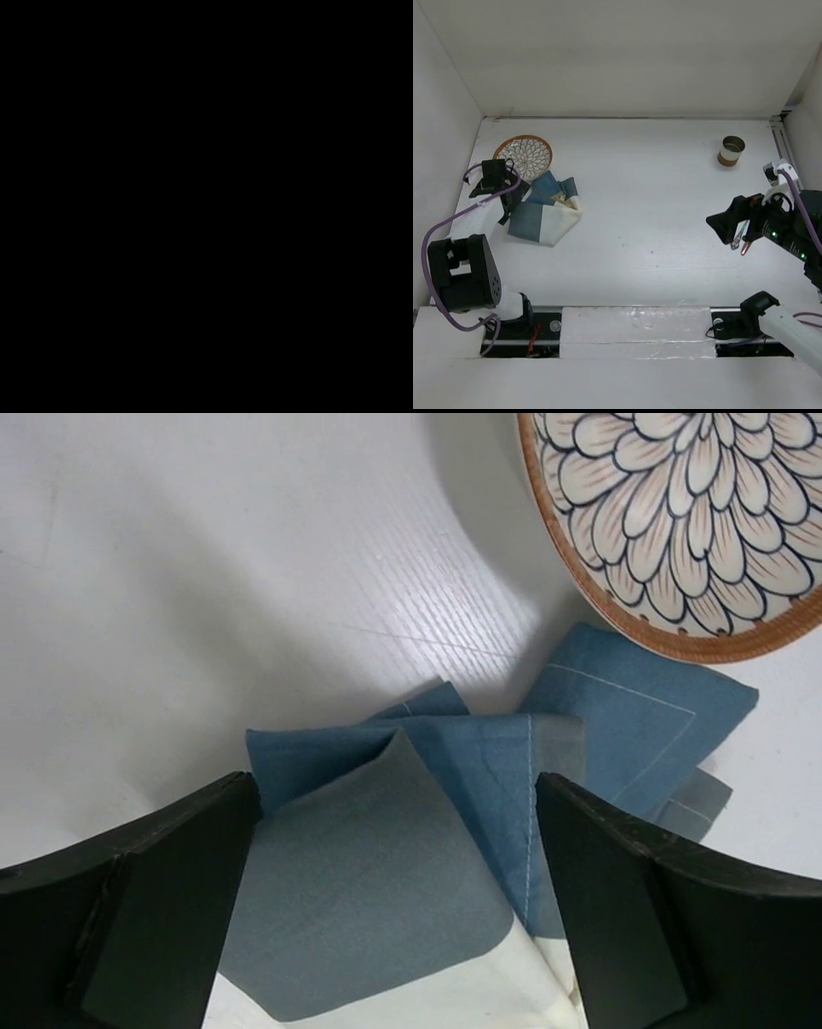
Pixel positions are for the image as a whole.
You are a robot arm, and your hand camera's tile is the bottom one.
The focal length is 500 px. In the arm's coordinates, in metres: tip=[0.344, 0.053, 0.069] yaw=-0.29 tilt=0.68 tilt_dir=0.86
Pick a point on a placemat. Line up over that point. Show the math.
Placemat: at (387, 862)
Where the gripper would land: (394, 783)
Gap right in the image ≈ -0.003 m
Gap up in the image ≈ -0.025 m
Image right, in the arm's axes = (cos(yaw), sin(yaw)) = (cos(-0.29), sin(-0.29)) = (0.958, -0.286)
Image up, in the arm's axes = (-sin(yaw), cos(yaw)) = (0.286, 0.958)
Move = gap right * image right + gap up * image up = -0.003 * (0.958, -0.286) + (-0.025) * (0.286, 0.958) = (-0.010, -0.023) m
Goal = tip + move = (0.344, 0.053) + (-0.010, -0.023) = (0.334, 0.030) m
Distance to move = sqrt((-0.010)^2 + (-0.023)^2) = 0.025 m
Lined up already (within 0.02 m)? 0.025 >= 0.02, so no
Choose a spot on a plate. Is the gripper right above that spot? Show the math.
Plate: at (681, 517)
Where the gripper would land: (394, 783)
Gap right in the image ≈ 0.140 m
Gap up in the image ≈ 0.084 m
Image right, in the arm's axes = (cos(yaw), sin(yaw)) = (cos(-0.29), sin(-0.29)) = (0.958, -0.286)
Image up, in the arm's axes = (-sin(yaw), cos(yaw)) = (0.286, 0.958)
Move = gap right * image right + gap up * image up = 0.140 * (0.958, -0.286) + 0.084 * (0.286, 0.958) = (0.158, 0.040) m
Goal = tip + move = (0.344, 0.053) + (0.158, 0.040) = (0.502, 0.093) m
Distance to move = sqrt(0.158^2 + 0.040^2) = 0.163 m
Lined up (within 0.02 m)? 0.163 >= 0.02, so no
